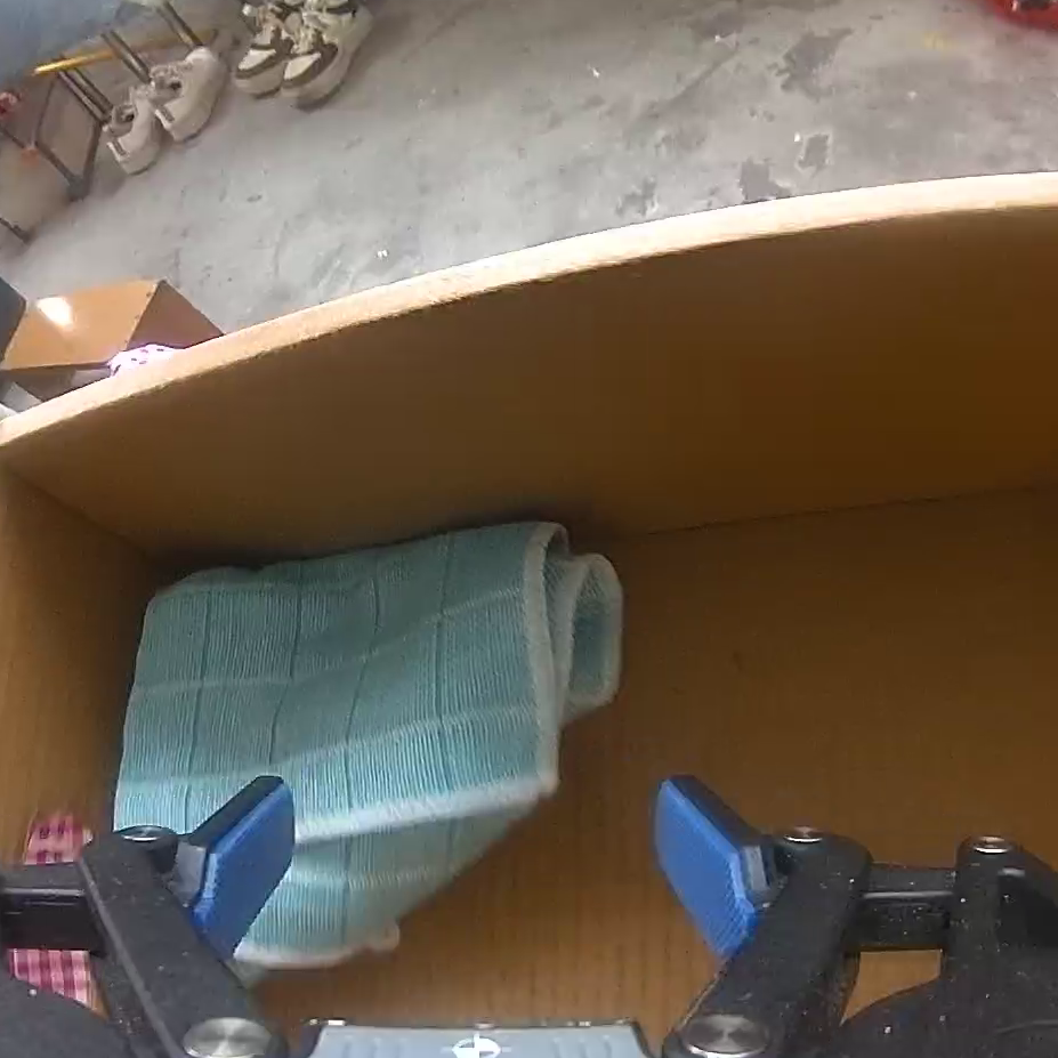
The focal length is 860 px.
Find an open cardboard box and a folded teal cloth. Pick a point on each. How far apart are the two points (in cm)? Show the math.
Open cardboard box: at (712, 337), depth ~ 16.5 cm
Folded teal cloth: at (358, 689), depth ~ 22.8 cm
Gap across the image ~ 11.2 cm
Depth gap = 22.8 - 16.5 = 6.3 cm
Straight-line distance = sqrt(gap across the image**2 + depth gap**2) = sqrt(11.2**2 + 6.3**2) = 12.9 cm
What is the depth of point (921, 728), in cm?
20.0
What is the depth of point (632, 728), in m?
0.23
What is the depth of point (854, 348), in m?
0.16
